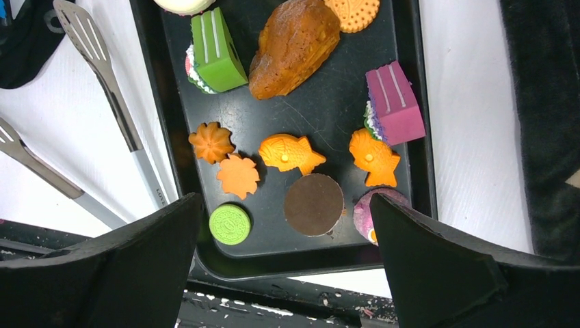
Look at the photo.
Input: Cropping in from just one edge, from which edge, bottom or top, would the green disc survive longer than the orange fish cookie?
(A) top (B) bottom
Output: A
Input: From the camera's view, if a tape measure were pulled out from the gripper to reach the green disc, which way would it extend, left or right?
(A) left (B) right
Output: A
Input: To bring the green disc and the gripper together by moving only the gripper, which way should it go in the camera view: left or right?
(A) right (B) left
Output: B
